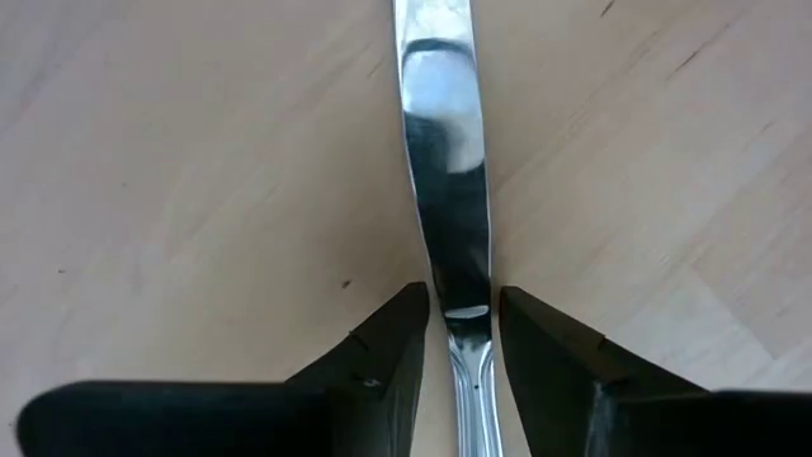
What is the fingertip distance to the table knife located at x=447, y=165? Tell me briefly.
Approximately 3.9 centimetres.
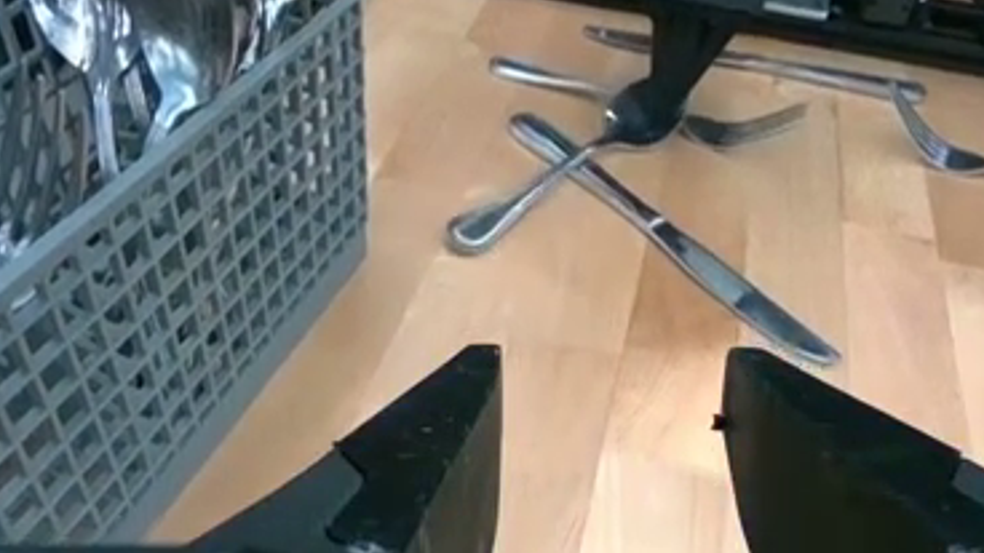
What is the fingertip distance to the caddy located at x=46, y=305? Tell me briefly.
Approximately 15.3 centimetres.
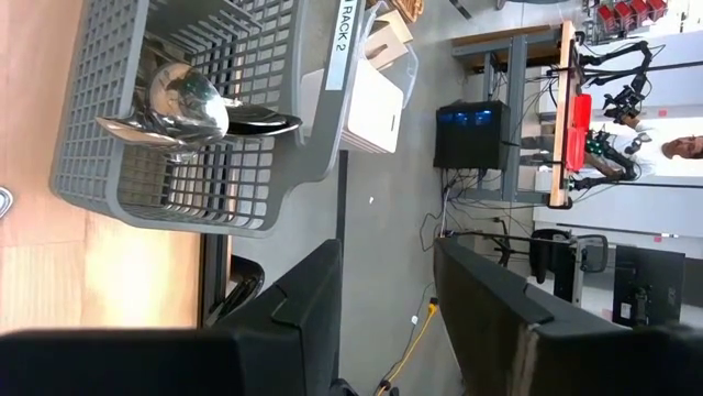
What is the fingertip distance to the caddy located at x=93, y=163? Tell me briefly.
Approximately 19.6 centimetres.
